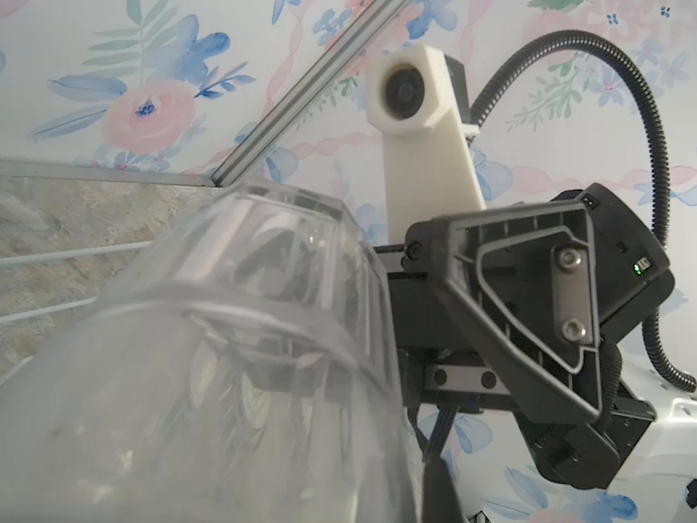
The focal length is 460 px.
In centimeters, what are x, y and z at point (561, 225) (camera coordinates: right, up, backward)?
(6.7, 1.1, -13.8)

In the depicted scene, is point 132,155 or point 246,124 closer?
point 132,155

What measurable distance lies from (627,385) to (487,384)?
6.82 inches

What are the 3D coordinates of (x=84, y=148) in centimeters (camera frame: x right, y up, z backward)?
(-32.4, 13.4, -60.6)

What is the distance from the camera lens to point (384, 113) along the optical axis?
0.666 ft

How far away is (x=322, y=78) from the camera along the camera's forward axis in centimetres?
80.5

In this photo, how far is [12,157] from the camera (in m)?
0.542

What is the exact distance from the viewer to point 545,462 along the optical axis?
0.254 metres

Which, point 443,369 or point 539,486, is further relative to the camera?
point 539,486

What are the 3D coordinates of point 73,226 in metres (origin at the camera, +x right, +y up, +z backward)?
(-0.287, 0.037, -0.524)

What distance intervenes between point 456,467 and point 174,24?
2.519 feet

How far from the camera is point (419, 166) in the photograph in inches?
8.00

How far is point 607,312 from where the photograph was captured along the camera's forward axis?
0.220 m

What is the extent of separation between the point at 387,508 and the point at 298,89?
807mm

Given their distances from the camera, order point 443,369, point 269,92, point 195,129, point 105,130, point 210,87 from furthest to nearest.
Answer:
point 269,92 → point 195,129 → point 210,87 → point 105,130 → point 443,369

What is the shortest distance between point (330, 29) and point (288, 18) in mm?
112

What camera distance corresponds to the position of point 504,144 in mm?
740

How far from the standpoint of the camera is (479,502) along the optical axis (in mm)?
824

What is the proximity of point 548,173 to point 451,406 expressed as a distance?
635 mm

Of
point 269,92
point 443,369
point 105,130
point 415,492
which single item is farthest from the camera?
point 269,92

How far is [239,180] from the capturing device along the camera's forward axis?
2.926ft

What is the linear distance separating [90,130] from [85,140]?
0.59 inches

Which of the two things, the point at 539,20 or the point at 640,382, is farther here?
the point at 539,20
